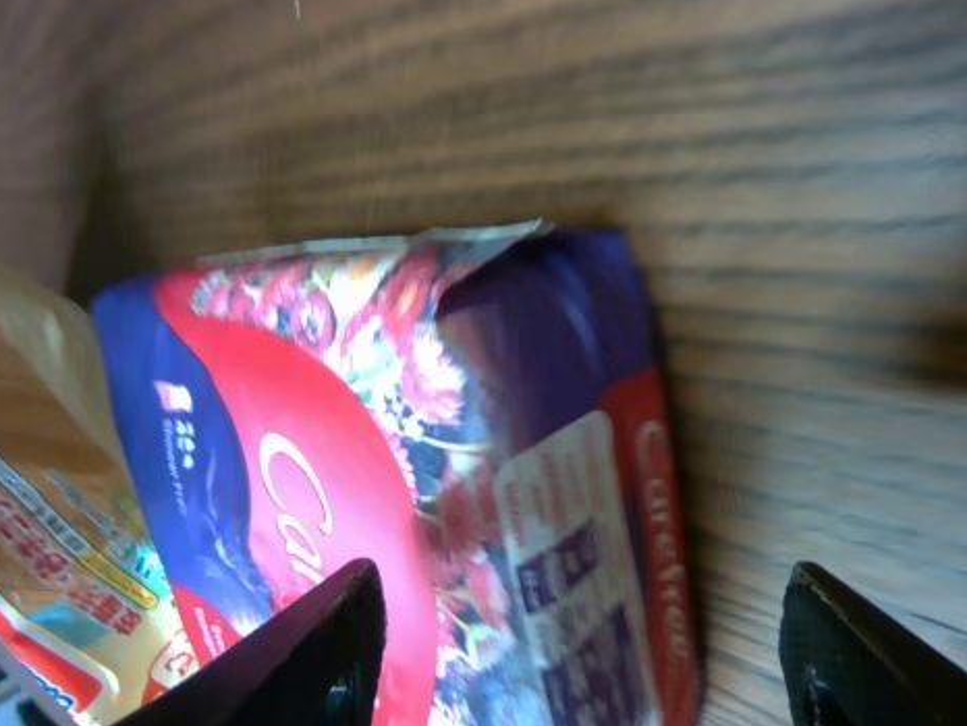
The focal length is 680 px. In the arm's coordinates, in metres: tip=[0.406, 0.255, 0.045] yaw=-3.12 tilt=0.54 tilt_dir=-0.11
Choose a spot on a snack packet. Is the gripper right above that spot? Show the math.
Snack packet: at (34, 527)
Where the gripper would land: (652, 512)
Gap right in the image ≈ -0.185 m
Gap up in the image ≈ -0.055 m
Image right, in the arm's axes = (cos(yaw), sin(yaw)) = (cos(-3.12), sin(-3.12)) = (-1.000, -0.022)
Image up, in the arm's axes = (-sin(yaw), cos(yaw)) = (0.022, -1.000)
Move = gap right · image right + gap up · image up = -0.185 · (-1.000, -0.022) + (-0.055) · (0.022, -1.000) = (0.184, 0.059) m
Goal = tip + move = (0.406, 0.255) + (0.184, 0.059) = (0.590, 0.314) m
Distance to move = √(0.184² + 0.059²) = 0.193 m
Lined up (within 0.02 m)? 0.193 ≥ 0.02, so no
